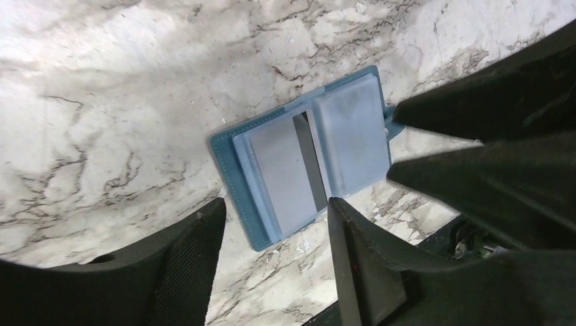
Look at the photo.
the spot at pixel (533,219) vs the spot at pixel (245,18) closest = The spot at pixel (533,219).
depth at the spot at pixel (208,85) = 7 in.
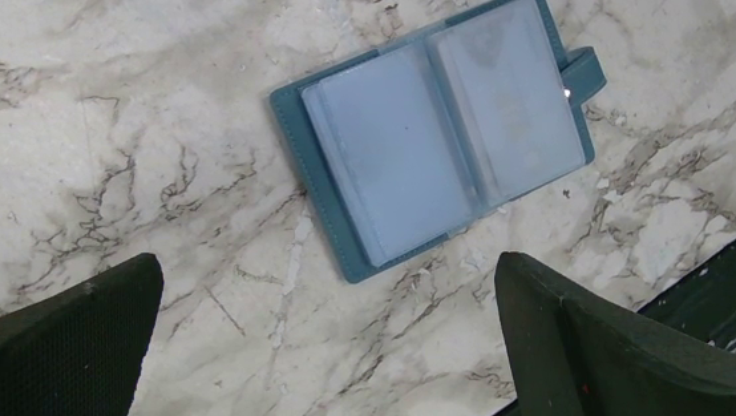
the spot at pixel (469,294) vs the spot at pixel (213,266) closest = The spot at pixel (213,266).
depth at the spot at pixel (144,23) = 10 in.
